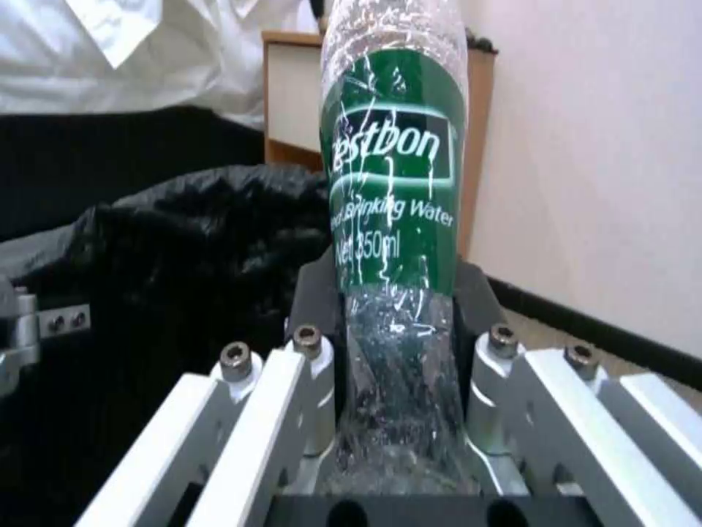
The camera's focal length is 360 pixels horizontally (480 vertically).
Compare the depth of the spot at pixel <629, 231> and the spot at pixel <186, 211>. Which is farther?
The spot at pixel <629, 231>.
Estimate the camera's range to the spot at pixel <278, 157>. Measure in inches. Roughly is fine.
Approx. 32 in.
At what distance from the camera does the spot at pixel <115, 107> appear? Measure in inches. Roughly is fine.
Approx. 23 in.
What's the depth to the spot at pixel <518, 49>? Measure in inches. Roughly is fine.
Approx. 31 in.
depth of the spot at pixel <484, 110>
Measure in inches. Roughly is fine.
Approx. 32 in.
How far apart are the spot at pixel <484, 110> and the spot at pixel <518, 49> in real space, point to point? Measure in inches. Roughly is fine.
Approx. 5 in.
